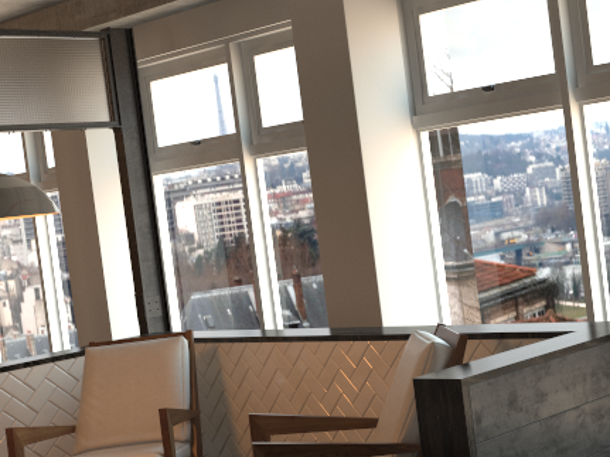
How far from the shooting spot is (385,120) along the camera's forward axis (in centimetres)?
682

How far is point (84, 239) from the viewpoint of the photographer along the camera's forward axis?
904 centimetres

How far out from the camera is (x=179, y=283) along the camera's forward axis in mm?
9107

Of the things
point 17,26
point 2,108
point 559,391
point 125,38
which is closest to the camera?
point 559,391

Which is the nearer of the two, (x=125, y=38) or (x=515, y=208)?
(x=515, y=208)

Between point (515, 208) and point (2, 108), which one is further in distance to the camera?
point (2, 108)

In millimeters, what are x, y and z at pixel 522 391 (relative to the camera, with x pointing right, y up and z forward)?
(769, -583, 4167)

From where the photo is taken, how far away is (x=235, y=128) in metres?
8.23

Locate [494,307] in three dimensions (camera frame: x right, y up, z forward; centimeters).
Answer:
(107, -45, 670)

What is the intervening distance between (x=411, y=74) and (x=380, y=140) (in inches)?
20.0

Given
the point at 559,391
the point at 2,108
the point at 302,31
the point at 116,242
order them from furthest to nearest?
1. the point at 116,242
2. the point at 2,108
3. the point at 302,31
4. the point at 559,391

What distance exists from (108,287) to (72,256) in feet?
1.47

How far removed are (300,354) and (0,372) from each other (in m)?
1.62

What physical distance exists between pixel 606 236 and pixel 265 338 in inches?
72.5

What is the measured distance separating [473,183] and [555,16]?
3.79 feet

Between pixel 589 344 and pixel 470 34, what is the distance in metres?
2.72

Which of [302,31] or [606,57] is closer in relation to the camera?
[606,57]

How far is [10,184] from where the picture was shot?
4906mm

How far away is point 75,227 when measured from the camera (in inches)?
359

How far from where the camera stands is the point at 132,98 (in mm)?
8193

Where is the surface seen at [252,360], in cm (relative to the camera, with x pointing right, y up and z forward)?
(-24, -69, 648)

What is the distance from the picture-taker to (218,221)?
8.65 meters

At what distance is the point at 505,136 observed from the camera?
6.49m
